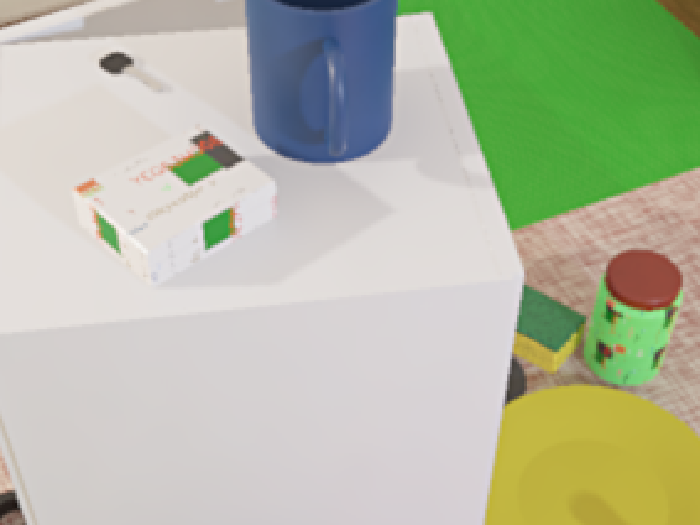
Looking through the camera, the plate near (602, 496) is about 107.7 cm away.
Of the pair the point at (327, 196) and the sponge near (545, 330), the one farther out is the sponge near (545, 330).
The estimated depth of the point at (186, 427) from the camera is 73.7 cm.
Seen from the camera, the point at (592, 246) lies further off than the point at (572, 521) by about 26.5 cm.
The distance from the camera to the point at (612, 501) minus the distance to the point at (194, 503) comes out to 28.0 cm.
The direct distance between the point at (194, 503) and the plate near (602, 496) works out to 44.1 cm.
